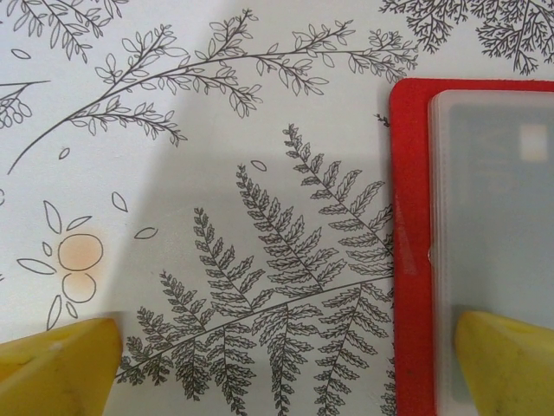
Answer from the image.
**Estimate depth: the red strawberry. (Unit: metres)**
not in this picture

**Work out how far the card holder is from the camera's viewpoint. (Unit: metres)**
around 0.100m

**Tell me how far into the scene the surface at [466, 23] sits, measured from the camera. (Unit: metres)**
around 0.111m

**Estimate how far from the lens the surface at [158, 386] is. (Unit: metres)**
around 0.096m

